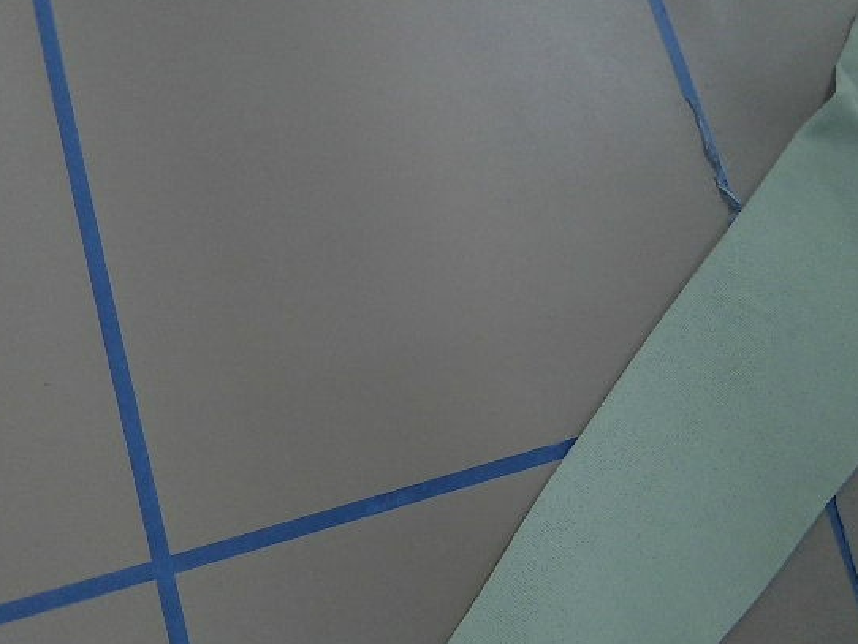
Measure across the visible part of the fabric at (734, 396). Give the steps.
True size ≈ 15.6 cm
Opposite edges: (648, 339), (849, 473)
Apparent size = √((849 - 648)² + (473 - 339)²) = 242 px
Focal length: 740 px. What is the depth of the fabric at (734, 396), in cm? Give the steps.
Depth = focal length × true size / apparent size = 740 × 15.6 / 242 = 47.7 cm
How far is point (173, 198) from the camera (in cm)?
43.9
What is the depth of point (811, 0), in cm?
53.2
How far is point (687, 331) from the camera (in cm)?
47.0
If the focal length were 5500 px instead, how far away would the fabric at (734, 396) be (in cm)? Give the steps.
Depth = focal length × true size / apparent size = 5500 × 15.6 / 242 = 354.5 cm
